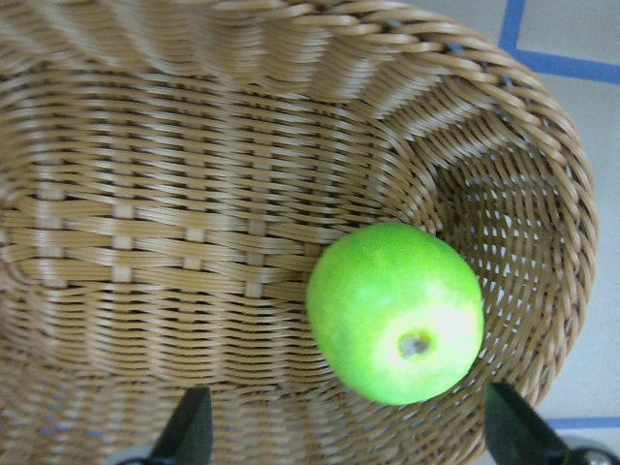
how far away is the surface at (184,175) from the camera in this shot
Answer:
About 8.7 inches.
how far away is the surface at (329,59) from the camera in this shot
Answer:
About 7.2 inches.
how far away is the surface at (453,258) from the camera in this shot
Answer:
About 8.0 inches.
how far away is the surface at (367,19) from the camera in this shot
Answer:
About 6.2 inches.
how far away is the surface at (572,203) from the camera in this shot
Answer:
About 7.6 inches.
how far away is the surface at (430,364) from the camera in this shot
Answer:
About 7.6 inches.
